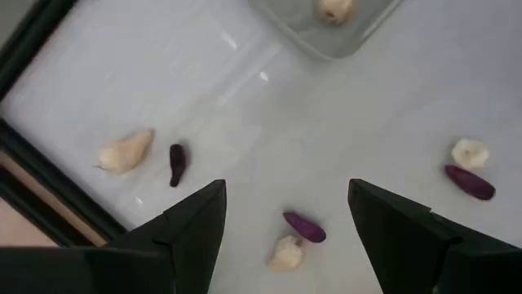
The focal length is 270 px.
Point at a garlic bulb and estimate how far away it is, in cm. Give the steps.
Location: (289, 253)
Edges: (275, 250), (301, 261)
Apparent span = √((301 − 275)² + (261 − 250)²) = 28 px
Physical span ≈ 3.6 cm
Distance = focal length × physical span ÷ apparent span = 270 × 3.6 ÷ 28 = 34.7 cm
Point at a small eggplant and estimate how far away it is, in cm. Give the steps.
Location: (466, 180)
Edges: (445, 168), (491, 196)
Apparent span = √((491 − 445)² + (196 − 168)²) = 54 px
Physical span ≈ 6.0 cm
Distance = focal length × physical span ÷ apparent span = 270 × 6.0 ÷ 54 = 30.0 cm
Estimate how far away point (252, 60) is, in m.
0.304
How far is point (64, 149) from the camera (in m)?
0.344
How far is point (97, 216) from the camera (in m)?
0.352
